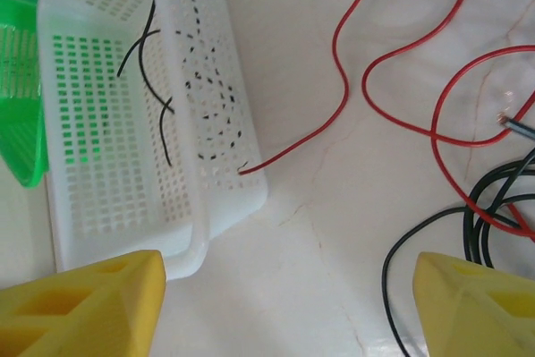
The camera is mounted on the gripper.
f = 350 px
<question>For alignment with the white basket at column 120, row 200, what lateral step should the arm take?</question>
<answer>Left 196 millimetres.</answer>
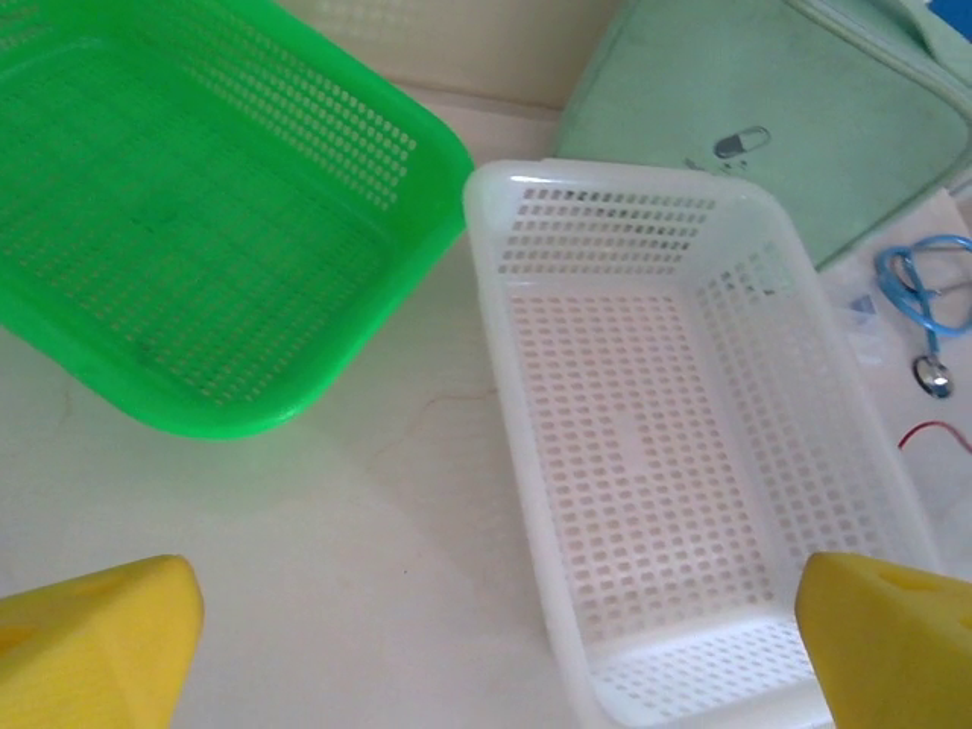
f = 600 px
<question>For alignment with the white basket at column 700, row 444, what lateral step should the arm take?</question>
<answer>Right 162 millimetres.</answer>
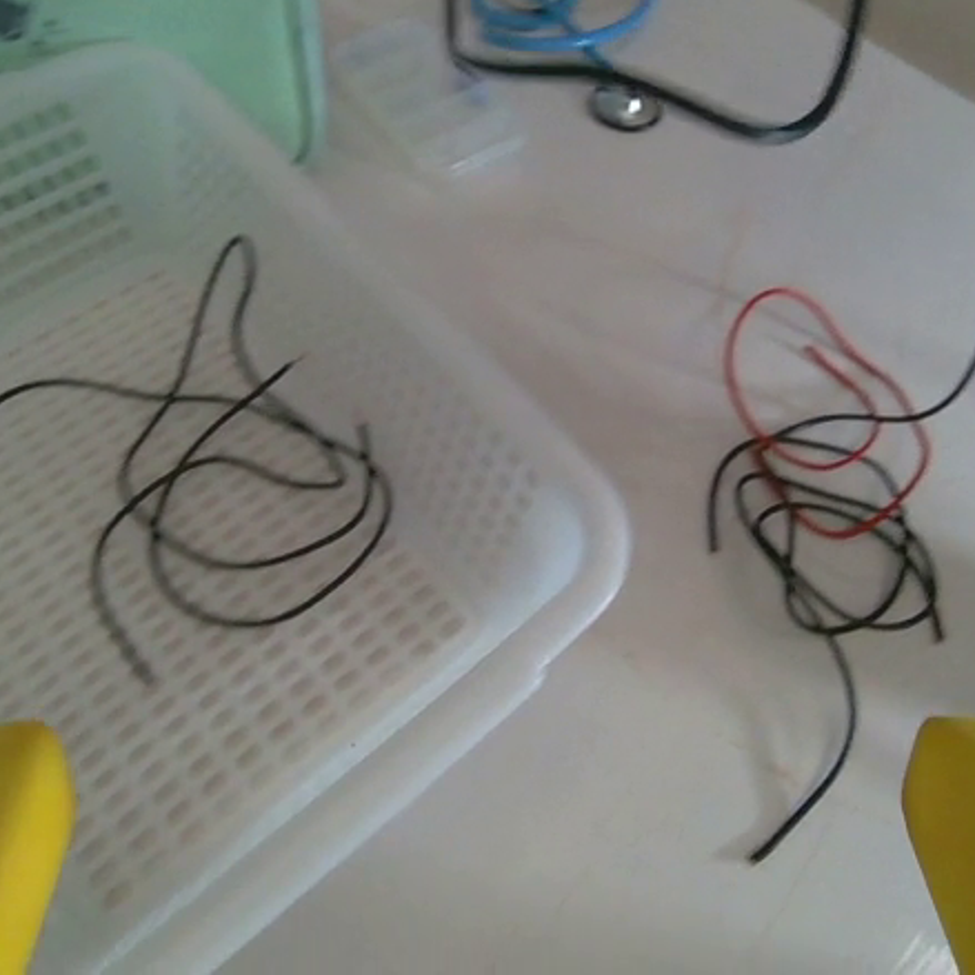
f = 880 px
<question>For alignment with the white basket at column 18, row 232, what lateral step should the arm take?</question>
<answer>Left 222 millimetres.</answer>
